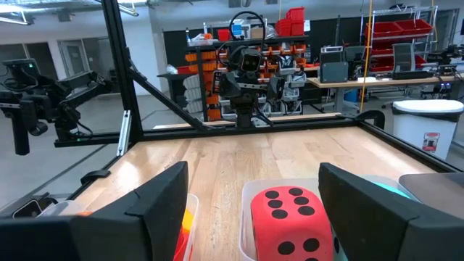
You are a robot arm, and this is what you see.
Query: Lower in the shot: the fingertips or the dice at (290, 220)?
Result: The dice at (290, 220)
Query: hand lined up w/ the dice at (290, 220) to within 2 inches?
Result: Nope
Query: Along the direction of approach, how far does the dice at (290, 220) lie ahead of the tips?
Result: 92 millimetres
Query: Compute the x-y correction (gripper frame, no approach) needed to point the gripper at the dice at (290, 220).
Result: 47 millimetres right; 110 millimetres down
